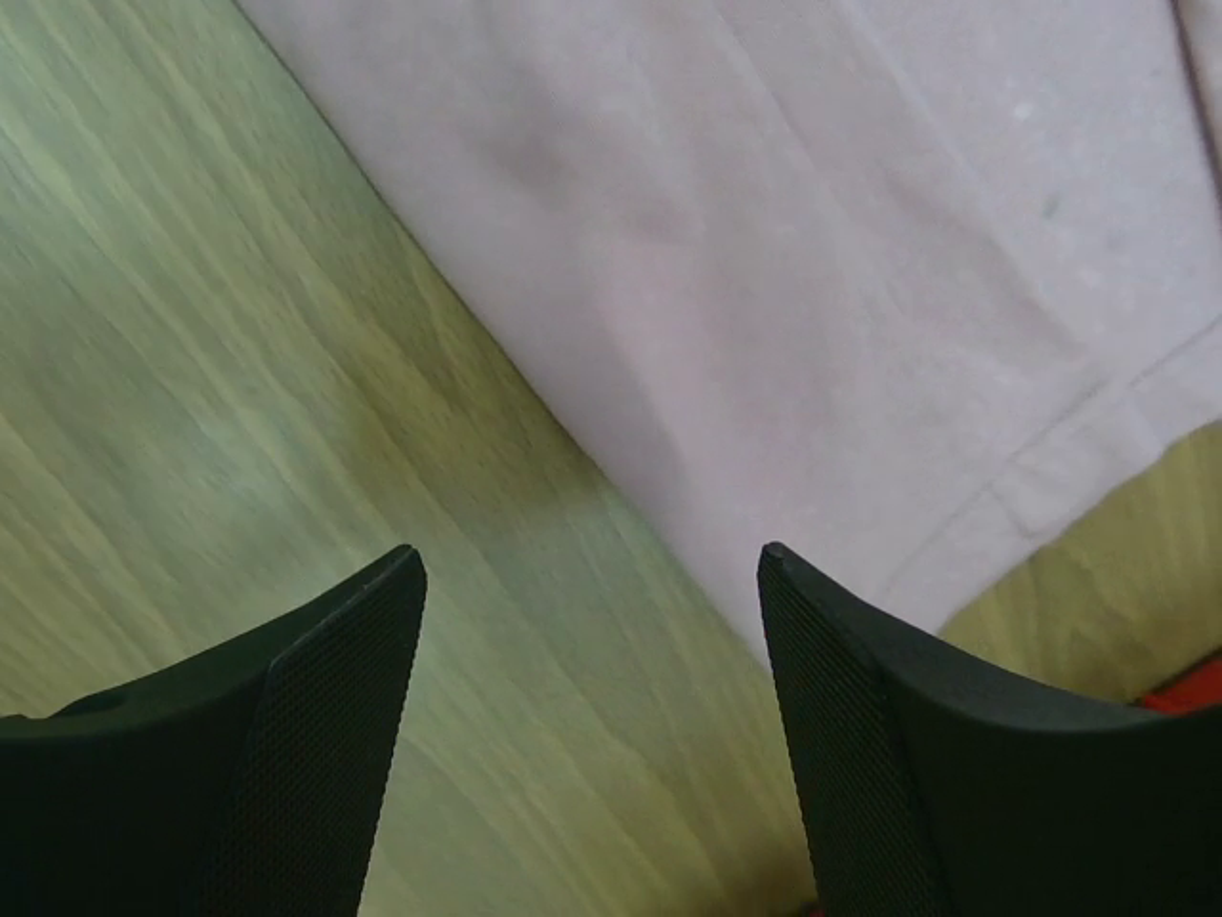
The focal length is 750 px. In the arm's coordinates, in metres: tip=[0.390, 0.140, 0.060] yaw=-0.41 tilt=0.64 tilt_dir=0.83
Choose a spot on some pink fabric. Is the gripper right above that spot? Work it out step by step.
Pink fabric: pixel (854, 276)
Where the gripper would land: (550, 495)
Error right in the picture ≈ 0.079 m
Error up in the picture ≈ 0.053 m
Picture right, in the arm's axes = (cos(yaw), sin(yaw)) = (cos(-0.41), sin(-0.41)) = (0.917, -0.399)
Picture up, in the arm's axes = (-sin(yaw), cos(yaw)) = (0.399, 0.917)
Move = error right × picture right + error up × picture up = 0.079 × (0.917, -0.399) + 0.053 × (0.399, 0.917) = (0.094, 0.017) m
New position = tip + move = (0.390, 0.140) + (0.094, 0.017) = (0.484, 0.157) m
Length of the move = √(0.094² + 0.017²) = 0.096 m
Lined up (within 0.02 m)? 0.096 ≥ 0.02, so no
